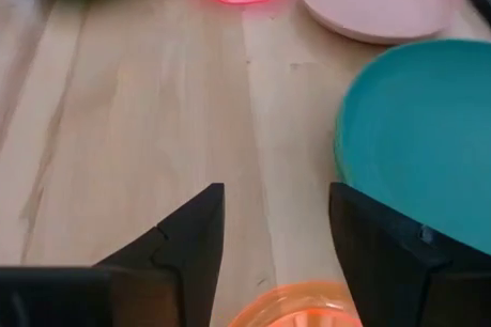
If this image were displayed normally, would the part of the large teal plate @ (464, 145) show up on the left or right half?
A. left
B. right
B. right
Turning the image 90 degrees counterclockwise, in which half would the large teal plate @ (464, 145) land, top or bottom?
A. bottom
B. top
B. top
